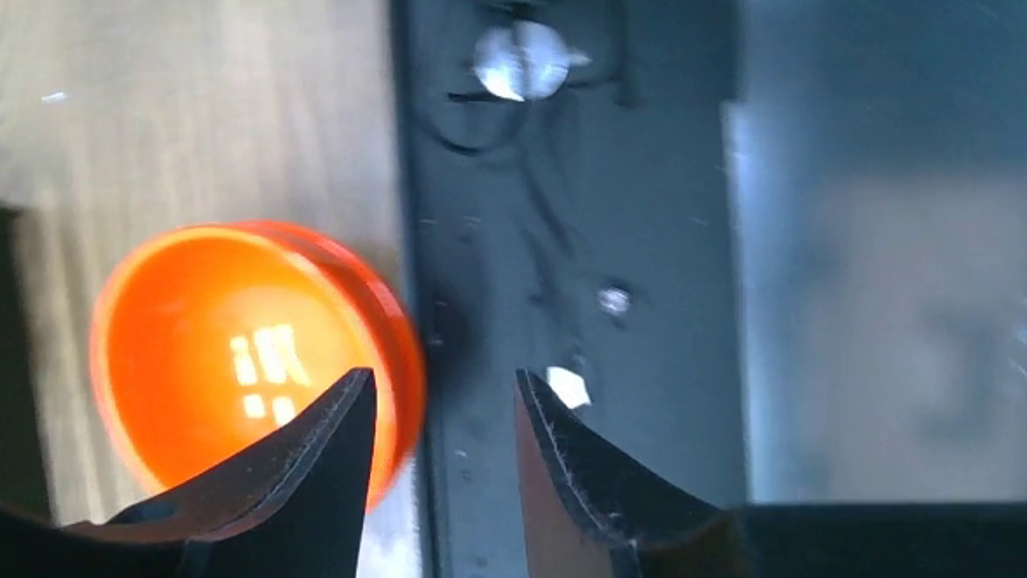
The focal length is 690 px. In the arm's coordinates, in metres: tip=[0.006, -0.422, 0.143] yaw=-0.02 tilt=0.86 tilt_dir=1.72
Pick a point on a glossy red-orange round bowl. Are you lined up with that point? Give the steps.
Glossy red-orange round bowl: pixel (226, 325)
Going straight down, the gripper lands at: (516, 336)
Offset right in the picture: about -0.102 m
Offset up in the picture: about 0.006 m
Picture right, in the arm's axes = (cos(yaw), sin(yaw)) = (cos(-0.02), sin(-0.02)) = (1.000, -0.020)
Picture up, in the arm's axes = (-sin(yaw), cos(yaw)) = (0.020, 1.000)
Move = offset right * picture right + offset up * picture up = -0.102 * (1.000, -0.020) + 0.006 * (0.020, 1.000) = (-0.102, 0.008) m
Goal = tip + move = (0.006, -0.422) + (-0.102, 0.008) = (-0.096, -0.414) m
Distance to move = sqrt((-0.102)^2 + 0.008^2) = 0.102 m
Lined up (within 0.02 m)? 0.102 >= 0.02, so no
